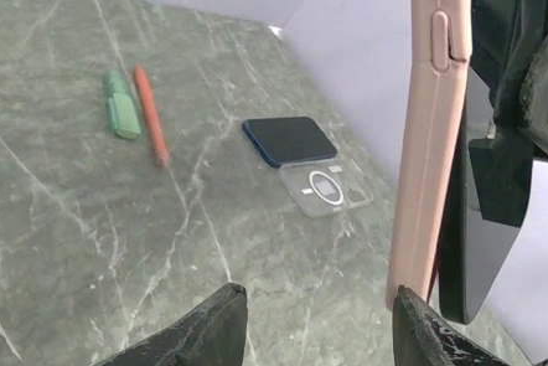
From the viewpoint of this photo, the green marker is 49.4 cm away.
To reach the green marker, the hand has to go left.
